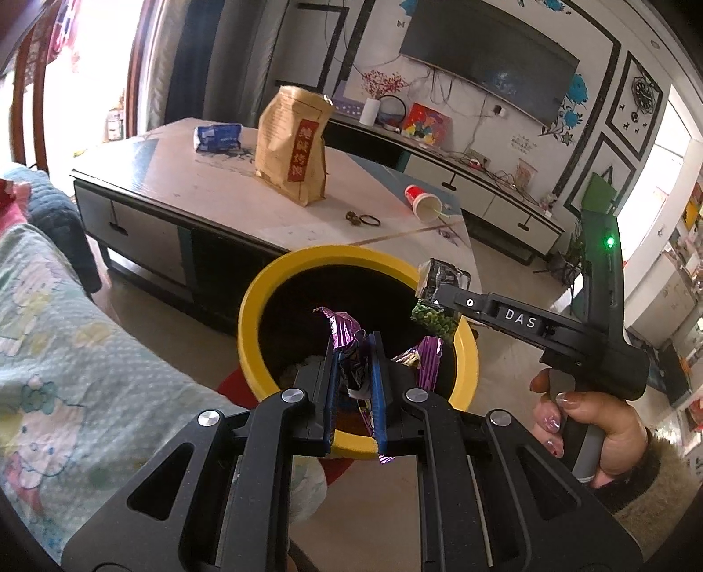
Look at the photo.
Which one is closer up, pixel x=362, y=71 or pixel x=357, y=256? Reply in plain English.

pixel x=357, y=256

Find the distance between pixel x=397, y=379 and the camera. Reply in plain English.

Around 3.6 inches.

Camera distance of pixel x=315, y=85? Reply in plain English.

It's roughly 68.1 inches from the lens.

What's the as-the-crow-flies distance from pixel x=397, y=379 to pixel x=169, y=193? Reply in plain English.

approx 25.3 inches

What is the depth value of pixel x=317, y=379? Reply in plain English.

3.6 inches or so.

